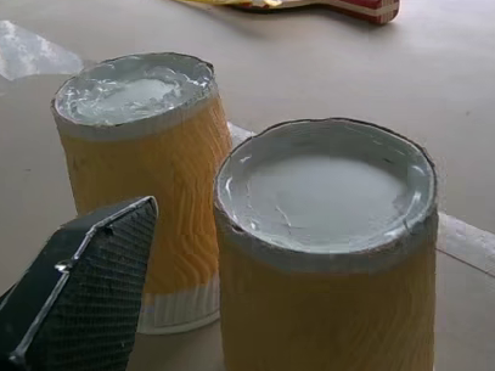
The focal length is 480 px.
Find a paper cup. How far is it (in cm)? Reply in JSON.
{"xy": [140, 121], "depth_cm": 15.3}
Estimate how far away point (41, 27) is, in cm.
51.8
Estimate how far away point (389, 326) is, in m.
0.11
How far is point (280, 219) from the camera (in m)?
0.11
